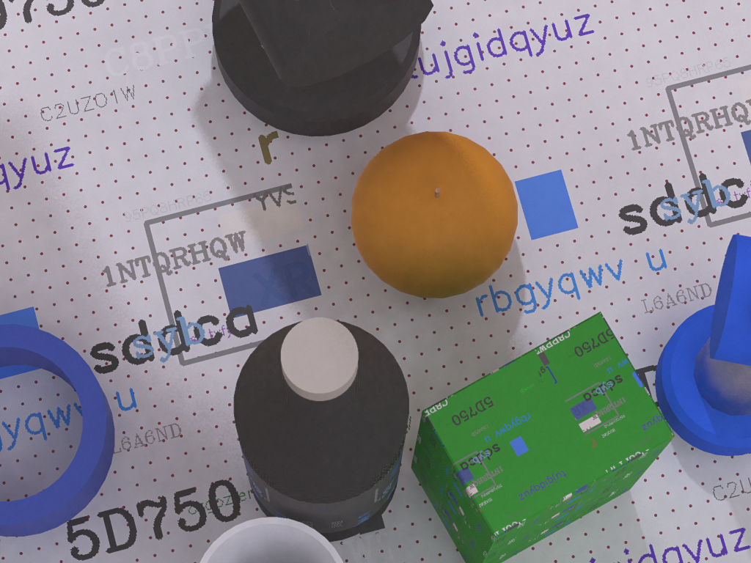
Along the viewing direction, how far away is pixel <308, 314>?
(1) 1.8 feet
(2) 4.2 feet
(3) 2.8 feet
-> (2)
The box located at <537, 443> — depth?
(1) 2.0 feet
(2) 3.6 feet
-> (2)
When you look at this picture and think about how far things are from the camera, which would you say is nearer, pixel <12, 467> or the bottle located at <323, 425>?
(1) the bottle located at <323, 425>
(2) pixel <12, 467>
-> (1)
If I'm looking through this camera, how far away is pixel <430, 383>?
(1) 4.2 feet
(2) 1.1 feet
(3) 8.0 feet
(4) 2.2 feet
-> (1)
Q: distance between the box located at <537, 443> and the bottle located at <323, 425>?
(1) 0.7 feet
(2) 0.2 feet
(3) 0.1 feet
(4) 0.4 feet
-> (4)
